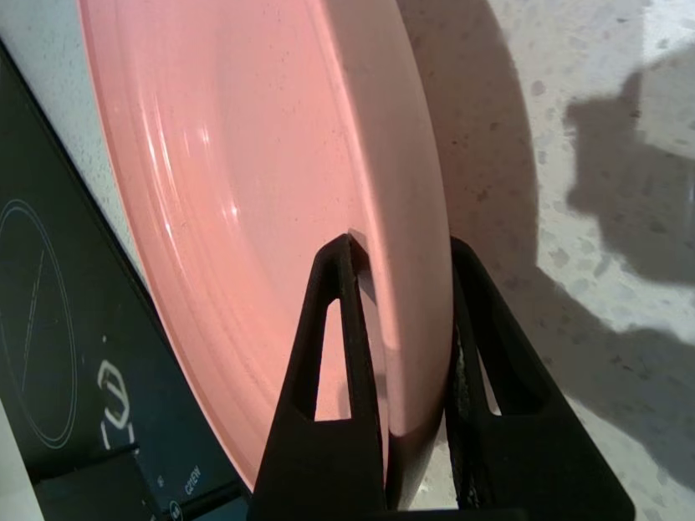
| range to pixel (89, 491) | 15.6 inches. |
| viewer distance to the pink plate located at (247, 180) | 7.9 inches. |
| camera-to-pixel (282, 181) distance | 7.1 inches. |
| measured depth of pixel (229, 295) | 8.6 inches. |
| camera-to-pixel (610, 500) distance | 2.7 inches. |
